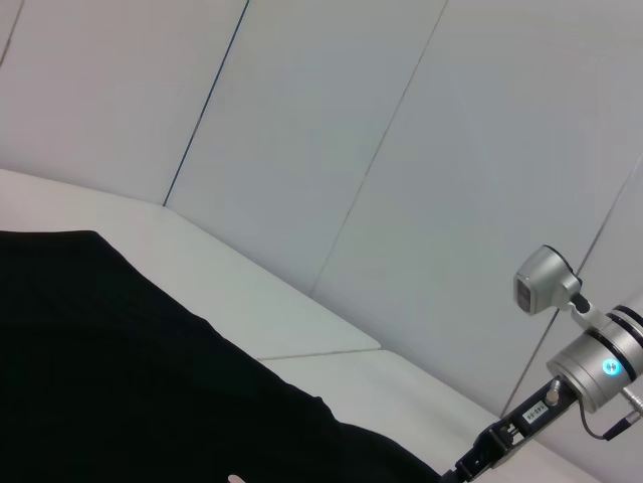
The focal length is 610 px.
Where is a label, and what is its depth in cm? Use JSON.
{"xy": [539, 410], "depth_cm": 54.5}
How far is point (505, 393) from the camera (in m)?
0.951
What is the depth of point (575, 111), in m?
0.925
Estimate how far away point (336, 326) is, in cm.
100.4
